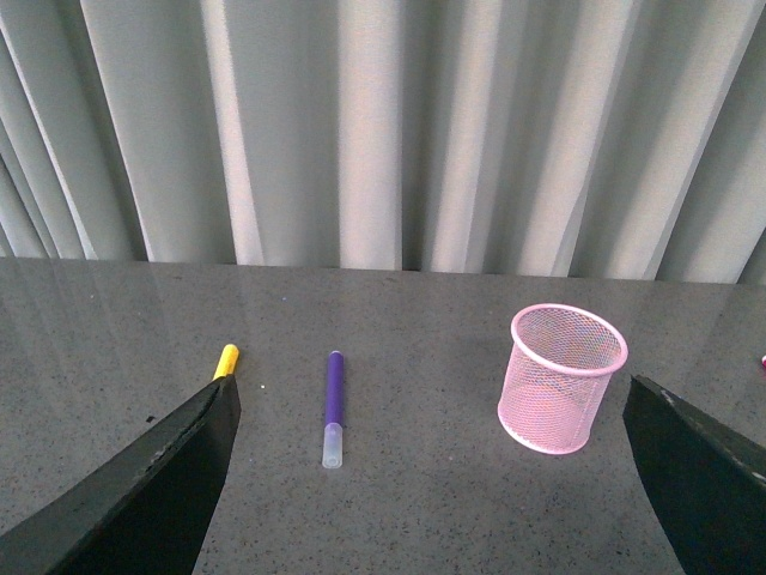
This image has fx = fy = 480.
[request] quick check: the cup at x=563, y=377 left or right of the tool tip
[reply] Should be right.
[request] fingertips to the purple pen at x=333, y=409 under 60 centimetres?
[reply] yes
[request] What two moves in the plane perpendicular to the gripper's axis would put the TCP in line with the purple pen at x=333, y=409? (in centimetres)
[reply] Go 5.2 centimetres left and 23.2 centimetres down.
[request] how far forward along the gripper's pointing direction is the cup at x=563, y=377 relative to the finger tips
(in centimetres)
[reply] Around 19.5 centimetres forward.
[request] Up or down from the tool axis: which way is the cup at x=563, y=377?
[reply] Shift down.
